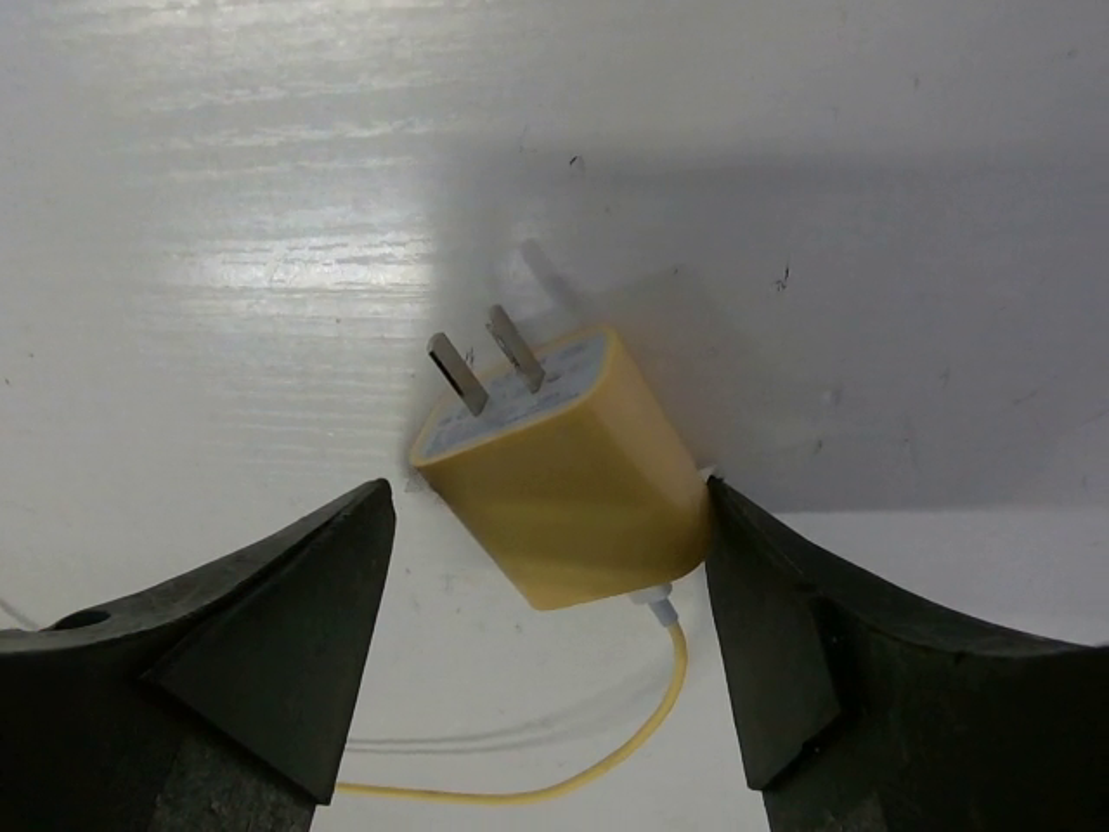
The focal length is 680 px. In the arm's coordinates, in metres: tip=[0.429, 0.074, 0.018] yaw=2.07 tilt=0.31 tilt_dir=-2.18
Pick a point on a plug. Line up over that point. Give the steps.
Plug: pixel (560, 460)
Spot straight below the gripper: (543, 496)
Offset right in the picture ≈ 0.008 m
Offset up in the picture ≈ 0.027 m
Picture right, in the arm's axes = (cos(yaw), sin(yaw)) = (cos(2.07), sin(2.07)) = (-0.479, 0.878)
Picture up, in the arm's axes = (-sin(yaw), cos(yaw)) = (-0.878, -0.479)
Move = offset right * picture right + offset up * picture up = 0.008 * (-0.479, 0.878) + 0.027 * (-0.878, -0.479) = (-0.028, -0.006) m
New position = tip + move = (0.429, 0.074) + (-0.028, -0.006) = (0.401, 0.068) m
Length of the move = sqrt((-0.028)^2 + (-0.006)^2) = 0.029 m
Lined up to begin with (within 0.02 m)? 0.029 >= 0.02, so no
